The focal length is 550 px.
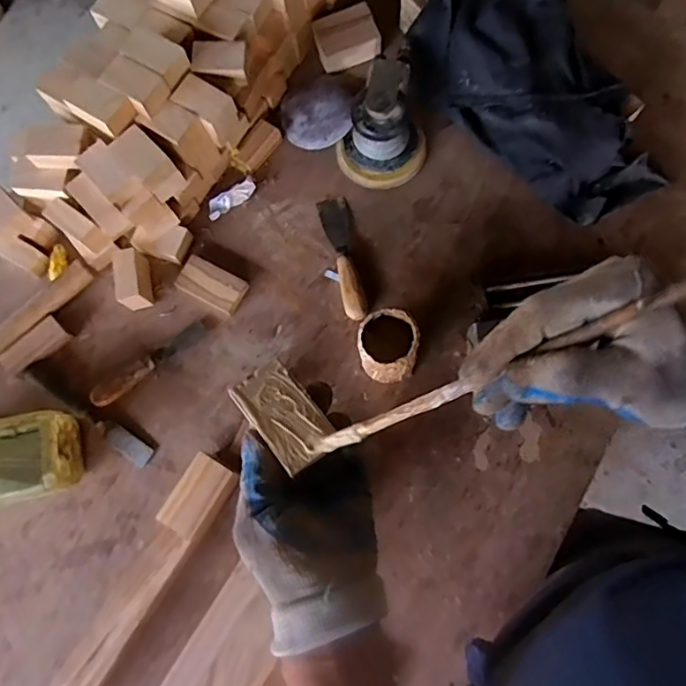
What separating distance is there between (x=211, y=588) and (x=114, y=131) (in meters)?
0.52

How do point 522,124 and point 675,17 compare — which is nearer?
point 522,124

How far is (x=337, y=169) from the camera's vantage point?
2.380ft

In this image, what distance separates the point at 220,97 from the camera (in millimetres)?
631

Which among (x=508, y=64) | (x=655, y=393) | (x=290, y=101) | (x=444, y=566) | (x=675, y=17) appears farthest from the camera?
(x=675, y=17)

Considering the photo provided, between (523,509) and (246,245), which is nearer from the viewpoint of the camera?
(523,509)

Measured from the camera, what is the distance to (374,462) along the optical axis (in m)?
0.63

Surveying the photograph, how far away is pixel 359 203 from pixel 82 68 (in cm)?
35.7

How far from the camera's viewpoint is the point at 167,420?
658mm

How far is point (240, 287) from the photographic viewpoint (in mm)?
680

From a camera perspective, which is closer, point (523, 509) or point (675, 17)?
point (523, 509)

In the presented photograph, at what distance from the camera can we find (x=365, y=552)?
378mm

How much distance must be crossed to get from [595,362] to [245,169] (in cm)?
56.7

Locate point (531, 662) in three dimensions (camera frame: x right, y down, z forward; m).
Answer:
(0.118, 0.199, 0.337)

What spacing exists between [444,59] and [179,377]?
52.2 cm

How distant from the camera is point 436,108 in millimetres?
724

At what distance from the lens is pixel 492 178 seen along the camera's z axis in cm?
69.5

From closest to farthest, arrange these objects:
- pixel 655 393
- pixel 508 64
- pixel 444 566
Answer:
pixel 655 393, pixel 444 566, pixel 508 64

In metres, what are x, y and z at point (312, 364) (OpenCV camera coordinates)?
(-0.038, 0.026, 0.665)

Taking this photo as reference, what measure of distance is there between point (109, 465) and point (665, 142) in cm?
79.7

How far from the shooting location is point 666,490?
1.28 meters

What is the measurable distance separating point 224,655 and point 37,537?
0.902ft

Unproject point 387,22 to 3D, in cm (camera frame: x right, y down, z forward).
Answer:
(6.3, -45.9, 78.7)
